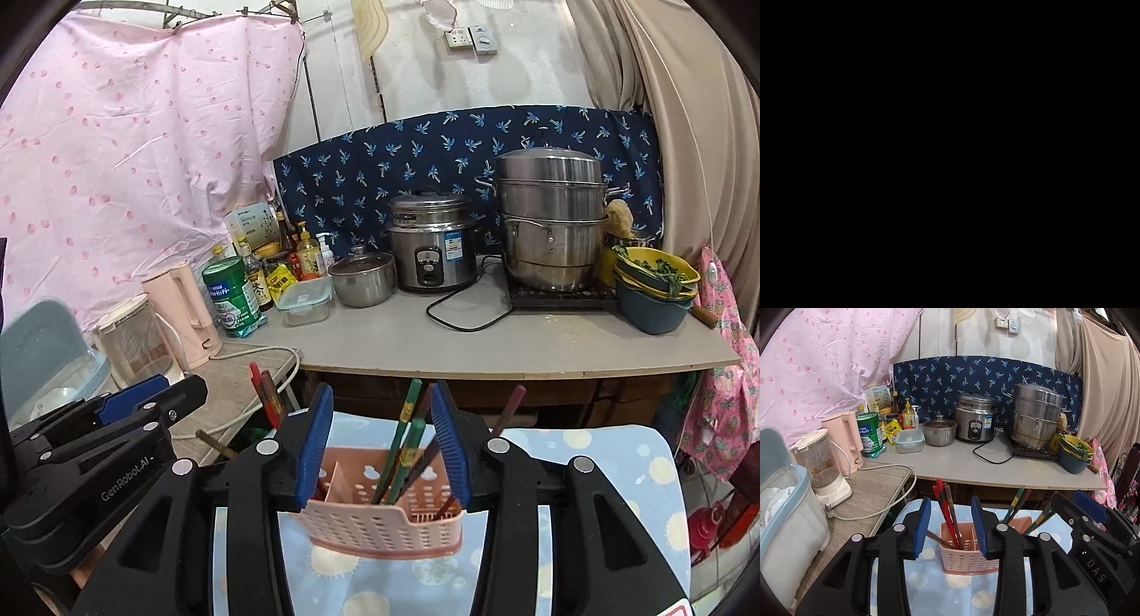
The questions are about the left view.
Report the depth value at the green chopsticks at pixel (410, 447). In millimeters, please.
160 millimeters
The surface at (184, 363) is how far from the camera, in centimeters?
57.8 centimeters
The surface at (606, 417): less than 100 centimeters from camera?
Yes
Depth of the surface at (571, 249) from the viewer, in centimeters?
53.2 centimeters
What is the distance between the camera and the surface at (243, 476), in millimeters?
63 millimeters
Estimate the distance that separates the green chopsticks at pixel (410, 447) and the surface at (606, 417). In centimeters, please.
76.0 centimeters
